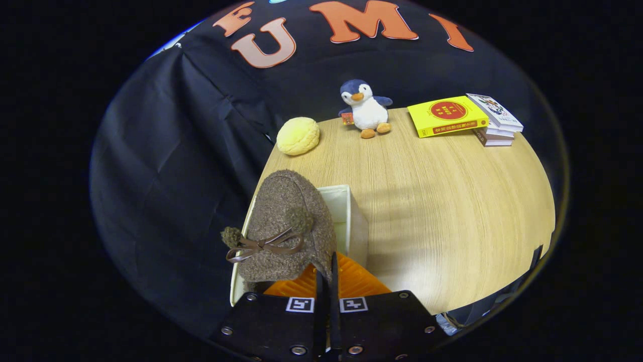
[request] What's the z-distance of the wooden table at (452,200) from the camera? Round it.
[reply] I'd say 0.31 m.
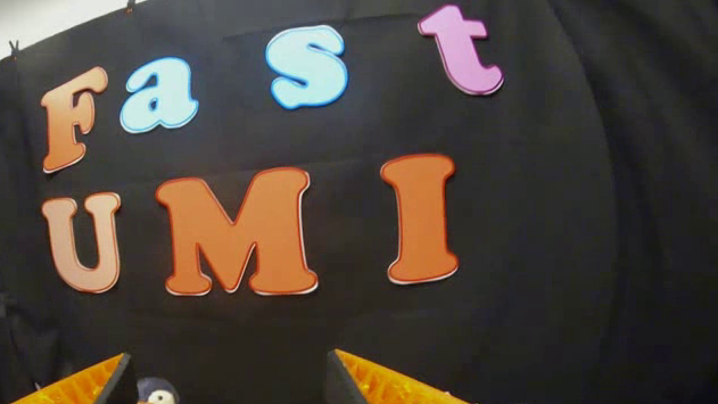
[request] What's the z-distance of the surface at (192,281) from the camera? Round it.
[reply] I'd say 0.77 m.
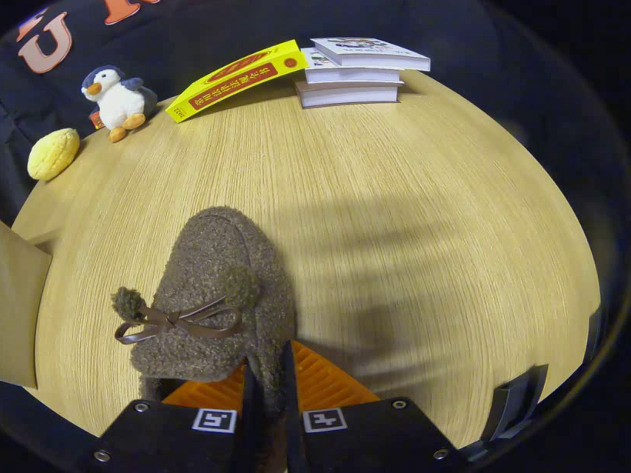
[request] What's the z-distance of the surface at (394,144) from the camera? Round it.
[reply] I'd say 0.28 m.
